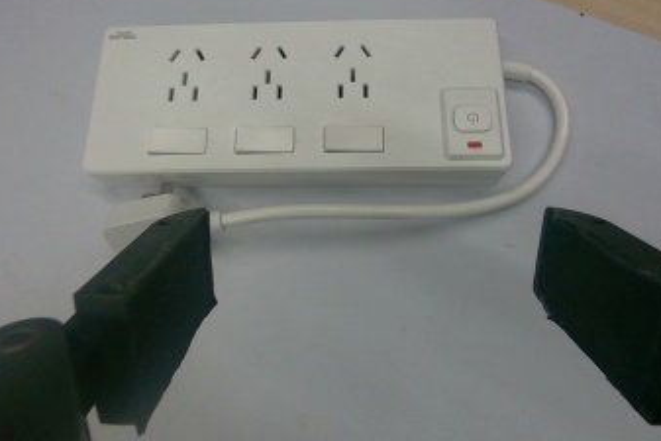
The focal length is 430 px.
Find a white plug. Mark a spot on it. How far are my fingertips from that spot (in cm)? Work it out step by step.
Where the fingertips would meet: pixel (368, 230), depth ≈ 11.2 cm
White plug: pixel (144, 210), depth ≈ 19.5 cm
Ahead = object depth − fingertip depth = 19.5 − 11.2 = 8.3 cm
Right of the fingertips ≈ -9.6 cm
Down from the fingertips ≈ -0.4 cm
Distance = √(ahead² + right² + down²) = √(8.3² + (-9.6)² + (-0.4)²) = 12.7 cm
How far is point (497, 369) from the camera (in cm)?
20.1
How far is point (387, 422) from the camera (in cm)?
19.7
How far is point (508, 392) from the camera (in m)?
0.20
